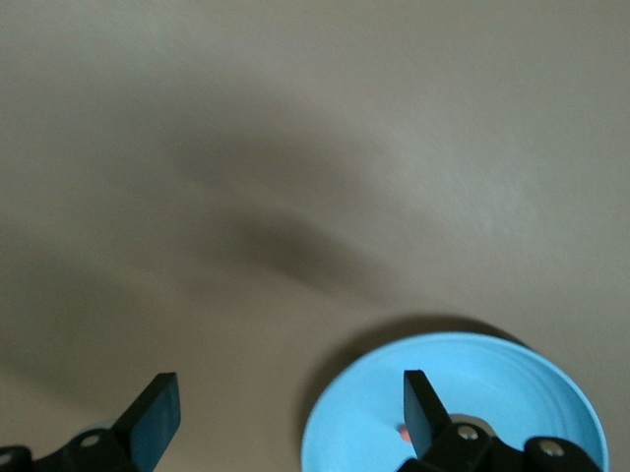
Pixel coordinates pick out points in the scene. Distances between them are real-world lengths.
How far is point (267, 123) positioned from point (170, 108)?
6.3cm

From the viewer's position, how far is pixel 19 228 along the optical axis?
26.9 centimetres

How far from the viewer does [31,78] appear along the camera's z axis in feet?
0.81

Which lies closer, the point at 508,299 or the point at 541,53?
the point at 541,53

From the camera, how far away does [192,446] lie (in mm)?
295

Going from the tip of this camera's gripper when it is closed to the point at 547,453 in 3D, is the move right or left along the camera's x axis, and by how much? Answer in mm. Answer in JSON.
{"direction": "right", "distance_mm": 67}

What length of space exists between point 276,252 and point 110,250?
0.12 meters

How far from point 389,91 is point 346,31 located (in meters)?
0.04

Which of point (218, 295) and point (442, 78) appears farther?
point (218, 295)

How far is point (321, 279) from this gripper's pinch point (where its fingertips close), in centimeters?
10.0

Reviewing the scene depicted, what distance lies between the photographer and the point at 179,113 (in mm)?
243

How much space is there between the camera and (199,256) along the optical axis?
0.859 ft

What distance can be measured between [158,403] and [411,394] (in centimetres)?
8.7

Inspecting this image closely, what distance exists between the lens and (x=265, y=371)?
0.28 metres

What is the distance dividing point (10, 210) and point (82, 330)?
0.326ft

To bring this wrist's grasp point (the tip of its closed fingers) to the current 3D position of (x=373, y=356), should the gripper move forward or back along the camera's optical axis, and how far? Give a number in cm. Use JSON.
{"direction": "forward", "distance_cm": 7.5}

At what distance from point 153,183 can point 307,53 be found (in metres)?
0.13

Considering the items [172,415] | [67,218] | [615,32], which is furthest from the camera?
[67,218]

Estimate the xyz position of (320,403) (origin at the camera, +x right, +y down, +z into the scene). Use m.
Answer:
(0.002, 0.109, 0.249)

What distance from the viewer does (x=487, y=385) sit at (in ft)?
0.84

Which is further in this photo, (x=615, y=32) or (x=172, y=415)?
(x=615, y=32)

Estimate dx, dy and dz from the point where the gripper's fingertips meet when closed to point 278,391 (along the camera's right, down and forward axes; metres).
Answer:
(-0.018, 0.053, 0.114)

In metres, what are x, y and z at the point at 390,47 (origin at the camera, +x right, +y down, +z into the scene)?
(0.043, -0.112, 0.224)

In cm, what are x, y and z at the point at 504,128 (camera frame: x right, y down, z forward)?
(11.3, -6.6, 22.8)

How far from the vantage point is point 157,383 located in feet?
0.45

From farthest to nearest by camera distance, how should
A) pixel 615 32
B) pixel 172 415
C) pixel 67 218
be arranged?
pixel 67 218 > pixel 615 32 > pixel 172 415

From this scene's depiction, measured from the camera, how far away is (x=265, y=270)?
0.26m
